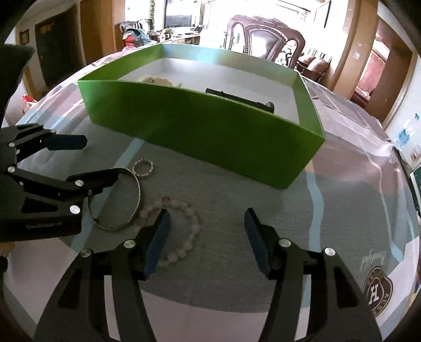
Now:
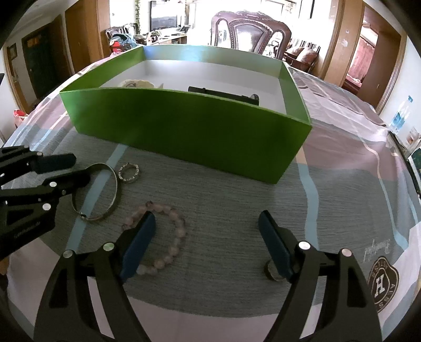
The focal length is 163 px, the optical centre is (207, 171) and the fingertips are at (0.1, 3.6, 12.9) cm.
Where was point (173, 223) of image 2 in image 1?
[188, 219]
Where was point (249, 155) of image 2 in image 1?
[263, 160]
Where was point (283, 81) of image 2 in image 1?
[297, 92]
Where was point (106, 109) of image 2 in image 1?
[123, 102]
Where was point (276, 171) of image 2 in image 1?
[286, 178]
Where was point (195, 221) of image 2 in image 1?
[208, 218]
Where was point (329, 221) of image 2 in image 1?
[331, 229]
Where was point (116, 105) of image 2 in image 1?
[134, 99]
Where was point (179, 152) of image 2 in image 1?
[195, 152]
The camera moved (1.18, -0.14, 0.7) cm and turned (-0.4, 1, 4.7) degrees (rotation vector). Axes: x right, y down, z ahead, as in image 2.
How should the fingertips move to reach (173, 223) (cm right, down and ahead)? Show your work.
In image 1: (188, 219)
Lens distortion: small
Corrected for the turn = (188, 219) rotated by (0.4, -1, -4.7) degrees = (189, 219)
Shift in x = 189 - 173 = 16 px
Pixels from centre = 189 - 207 = -18 px
Depth = (focal length * move right - pixels from centre * move ahead) / shift = (163 * 1.18 - (-18) * 0.7) / 16 = (192.34 - (-12.6)) / 16 = 204.94 / 16 = 12.8 cm
Right of the camera ~ -2.8 cm
Down from the camera ~ 4.3 cm
Offset = (right, down, depth) - fingertips = (-2.8, 4.3, 12.8) - (0.1, 3.6, 12.9) = (-2.9, 0.7, -0.1) cm
Between the fingers? maybe
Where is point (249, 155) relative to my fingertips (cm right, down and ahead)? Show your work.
In image 1: (263, 160)
Lens distortion: too large to triangulate
Depth by eye ~ 12.5 cm
Right of the camera = (x - centre x) * depth / focal length = (249 - 207) * 12.5 / 163 = 3.2 cm
Down from the camera = (y - centre y) * depth / focal length = (155 - 171) * 12.5 / 163 = -1.2 cm
Offset = (right, down, depth) - fingertips = (3.2, -1.2, 12.5) - (0.1, 3.6, 12.9) = (3.1, -4.8, -0.4) cm
Between the fingers? no
